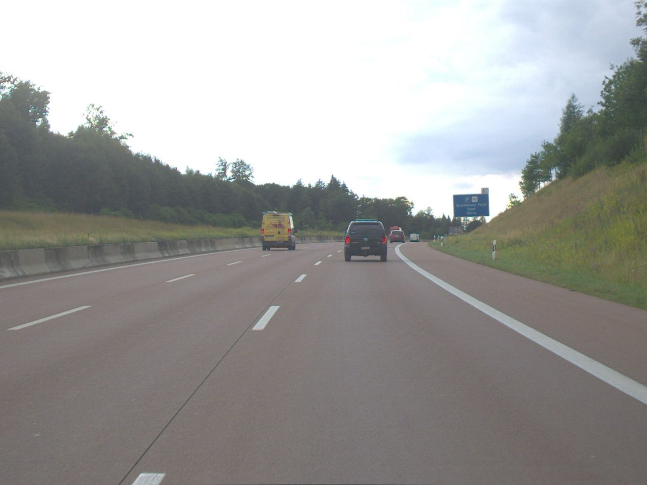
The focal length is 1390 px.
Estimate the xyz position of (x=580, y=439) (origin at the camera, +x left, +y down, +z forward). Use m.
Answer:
(-1.83, 1.40, 9.92)

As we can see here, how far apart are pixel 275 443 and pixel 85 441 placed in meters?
1.34

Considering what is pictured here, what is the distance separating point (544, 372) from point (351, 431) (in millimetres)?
4652

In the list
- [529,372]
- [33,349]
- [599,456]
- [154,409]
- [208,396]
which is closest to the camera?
[599,456]

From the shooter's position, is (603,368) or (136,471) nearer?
(136,471)

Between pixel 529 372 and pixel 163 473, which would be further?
pixel 529 372

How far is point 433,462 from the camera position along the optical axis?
891cm

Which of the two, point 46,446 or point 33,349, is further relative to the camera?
point 33,349

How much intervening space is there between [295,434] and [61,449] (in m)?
1.75

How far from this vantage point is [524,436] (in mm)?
10061

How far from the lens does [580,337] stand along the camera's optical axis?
749 inches

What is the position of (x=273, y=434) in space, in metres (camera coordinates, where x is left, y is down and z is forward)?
(0.36, 1.39, 10.11)

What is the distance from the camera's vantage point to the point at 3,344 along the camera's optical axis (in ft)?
56.5

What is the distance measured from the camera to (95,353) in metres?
16.1

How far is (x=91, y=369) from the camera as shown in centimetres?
1457

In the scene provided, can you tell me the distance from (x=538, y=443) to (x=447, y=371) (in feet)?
15.5

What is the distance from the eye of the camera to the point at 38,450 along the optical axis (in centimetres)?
929

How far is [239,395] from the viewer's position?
40.3 ft

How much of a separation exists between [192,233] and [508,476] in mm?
71315

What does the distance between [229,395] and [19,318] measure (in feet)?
34.2

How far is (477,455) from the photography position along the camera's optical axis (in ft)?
30.3

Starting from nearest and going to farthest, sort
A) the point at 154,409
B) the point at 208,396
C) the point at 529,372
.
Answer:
the point at 154,409, the point at 208,396, the point at 529,372

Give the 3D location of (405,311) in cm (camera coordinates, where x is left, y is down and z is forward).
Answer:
(-145, 121, 2441)
